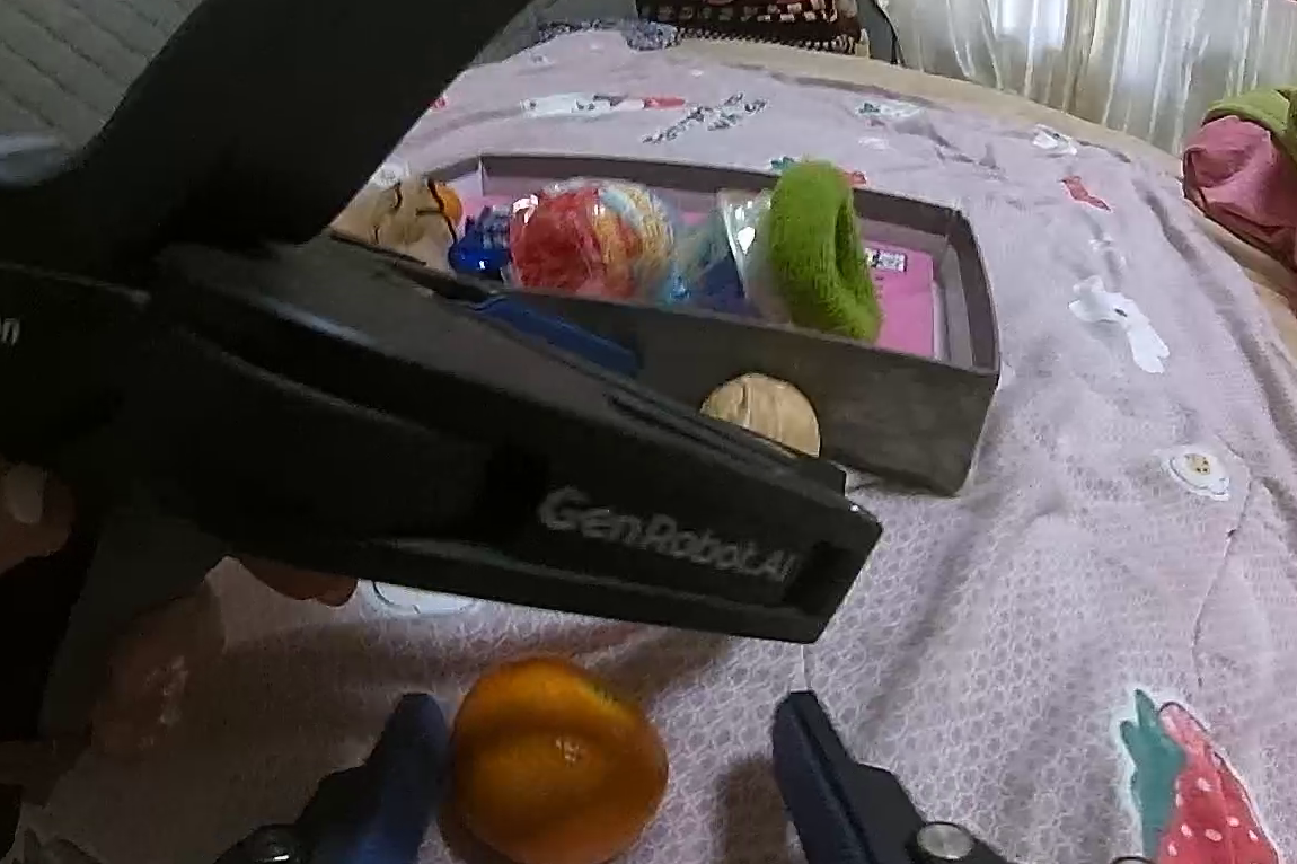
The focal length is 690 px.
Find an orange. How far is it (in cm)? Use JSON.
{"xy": [559, 769], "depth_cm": 10.4}
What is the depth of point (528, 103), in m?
0.59
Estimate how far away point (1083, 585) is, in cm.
15.3
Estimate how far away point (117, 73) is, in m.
0.53
